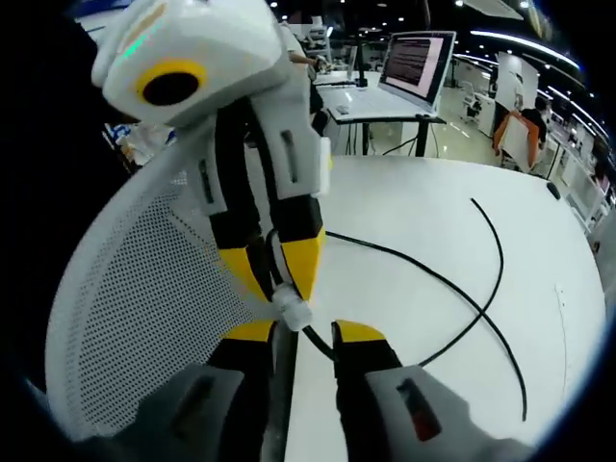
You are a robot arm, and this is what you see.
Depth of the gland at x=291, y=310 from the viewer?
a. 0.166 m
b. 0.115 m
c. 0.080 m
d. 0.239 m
b.

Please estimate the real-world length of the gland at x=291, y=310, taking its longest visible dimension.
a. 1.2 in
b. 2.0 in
a.

